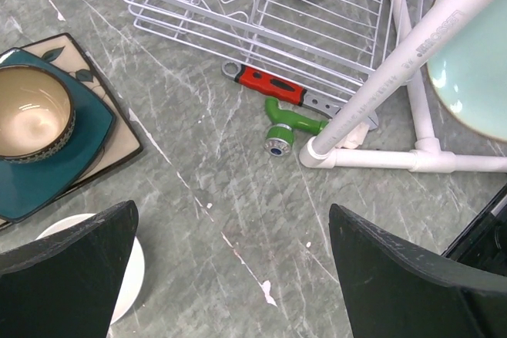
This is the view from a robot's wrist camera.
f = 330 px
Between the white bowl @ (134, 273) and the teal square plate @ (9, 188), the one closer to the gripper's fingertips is the white bowl.
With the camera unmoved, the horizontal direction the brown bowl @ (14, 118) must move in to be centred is right.
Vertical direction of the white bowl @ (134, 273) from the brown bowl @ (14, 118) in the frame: down
